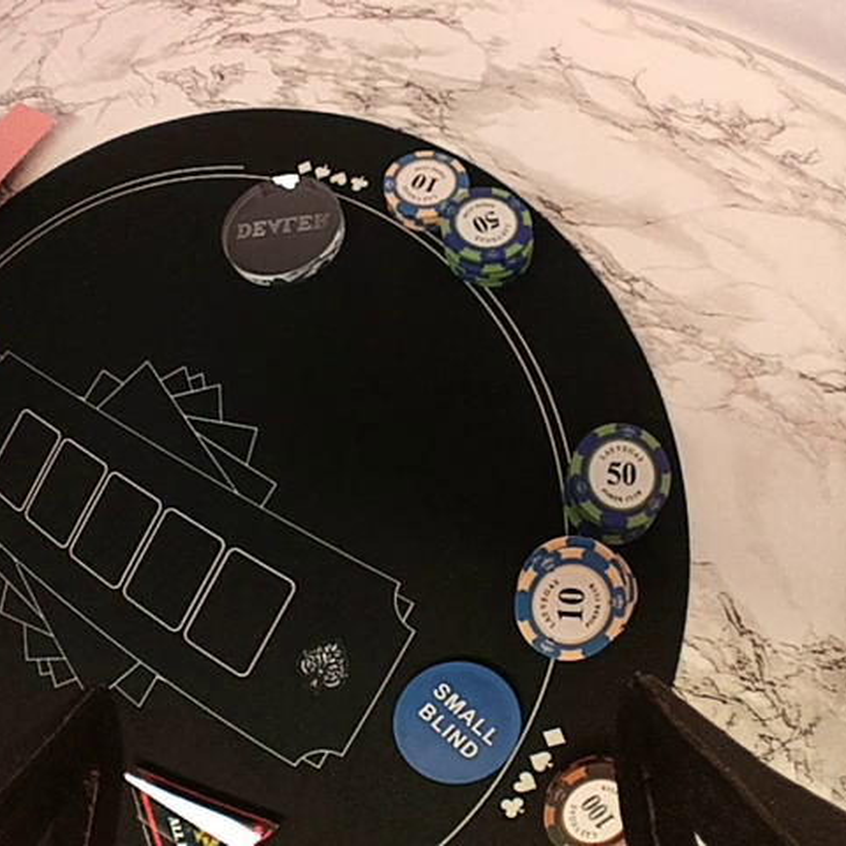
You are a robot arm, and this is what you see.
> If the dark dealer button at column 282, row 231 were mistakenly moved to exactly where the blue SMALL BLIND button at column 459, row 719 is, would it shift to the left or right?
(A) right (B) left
(A)
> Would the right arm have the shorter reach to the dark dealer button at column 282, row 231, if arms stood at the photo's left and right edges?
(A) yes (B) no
(B)
